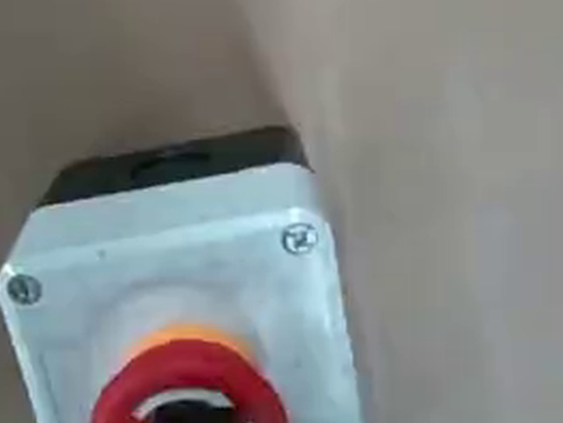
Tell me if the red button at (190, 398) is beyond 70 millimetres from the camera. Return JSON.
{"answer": true}
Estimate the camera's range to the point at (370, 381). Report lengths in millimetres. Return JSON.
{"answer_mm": 255}
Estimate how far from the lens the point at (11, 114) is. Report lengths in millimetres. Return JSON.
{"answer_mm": 219}
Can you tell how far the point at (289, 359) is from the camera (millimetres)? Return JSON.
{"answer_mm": 175}
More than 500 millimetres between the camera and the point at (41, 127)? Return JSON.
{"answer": false}
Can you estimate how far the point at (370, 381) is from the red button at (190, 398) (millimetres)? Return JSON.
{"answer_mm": 109}
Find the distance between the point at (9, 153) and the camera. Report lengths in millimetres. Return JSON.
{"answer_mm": 223}
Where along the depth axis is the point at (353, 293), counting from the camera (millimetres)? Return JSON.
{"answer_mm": 244}
